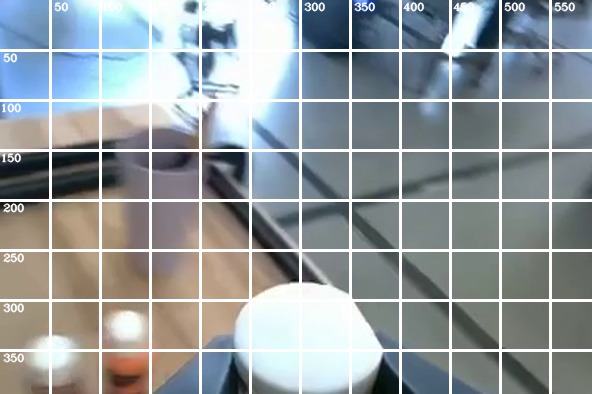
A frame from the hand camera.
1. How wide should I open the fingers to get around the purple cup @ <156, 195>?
About 2.6 inches
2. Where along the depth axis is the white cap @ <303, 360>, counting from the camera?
About 3.4 inches
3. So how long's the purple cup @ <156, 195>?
About 5.4 inches
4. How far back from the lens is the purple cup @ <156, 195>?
About 17.5 inches
